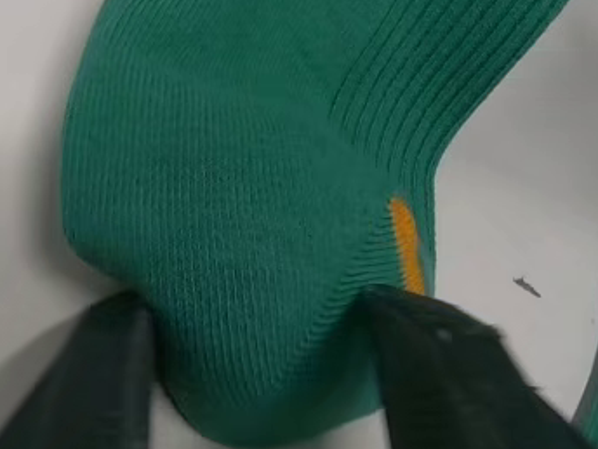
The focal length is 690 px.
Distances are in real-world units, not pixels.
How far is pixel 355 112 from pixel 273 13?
2.4 cm

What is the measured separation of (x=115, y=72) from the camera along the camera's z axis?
100 millimetres

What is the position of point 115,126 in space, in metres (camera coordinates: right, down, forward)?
(-0.026, -0.014, 0.095)

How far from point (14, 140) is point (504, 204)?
0.375ft

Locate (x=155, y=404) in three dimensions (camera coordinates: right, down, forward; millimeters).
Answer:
(-20, 25, 94)

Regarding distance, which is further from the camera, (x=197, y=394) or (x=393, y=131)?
(x=393, y=131)

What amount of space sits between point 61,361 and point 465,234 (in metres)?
0.106

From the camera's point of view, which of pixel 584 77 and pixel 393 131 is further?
pixel 584 77

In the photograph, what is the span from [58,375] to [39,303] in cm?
2.7

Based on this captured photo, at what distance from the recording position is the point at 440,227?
155 millimetres

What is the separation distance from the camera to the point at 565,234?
0.586ft

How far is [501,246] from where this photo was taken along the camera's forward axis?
0.531 ft

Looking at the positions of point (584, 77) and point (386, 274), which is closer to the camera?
point (386, 274)

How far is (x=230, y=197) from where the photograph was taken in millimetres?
94

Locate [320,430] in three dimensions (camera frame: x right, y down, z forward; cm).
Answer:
(0.3, 3.1, 10.5)

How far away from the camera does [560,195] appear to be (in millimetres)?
186

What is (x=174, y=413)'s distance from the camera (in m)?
0.095

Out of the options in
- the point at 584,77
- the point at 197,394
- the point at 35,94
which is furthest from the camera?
the point at 584,77

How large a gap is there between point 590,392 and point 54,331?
11.2cm

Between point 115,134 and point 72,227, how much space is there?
0.014 metres

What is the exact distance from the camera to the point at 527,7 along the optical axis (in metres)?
0.130

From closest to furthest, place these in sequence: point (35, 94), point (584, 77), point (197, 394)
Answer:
point (197, 394) < point (35, 94) < point (584, 77)

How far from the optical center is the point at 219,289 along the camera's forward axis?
0.089 m
